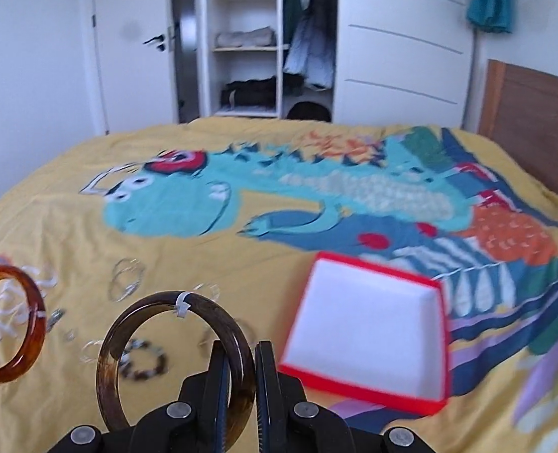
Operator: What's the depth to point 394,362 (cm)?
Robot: 35 cm.
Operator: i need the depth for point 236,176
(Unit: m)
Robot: 0.77 m.
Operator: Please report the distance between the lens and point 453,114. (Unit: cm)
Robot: 144 cm.
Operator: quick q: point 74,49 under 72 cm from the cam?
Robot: No.
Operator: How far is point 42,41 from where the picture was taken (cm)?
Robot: 136 cm.
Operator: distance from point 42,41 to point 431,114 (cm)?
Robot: 245 cm.
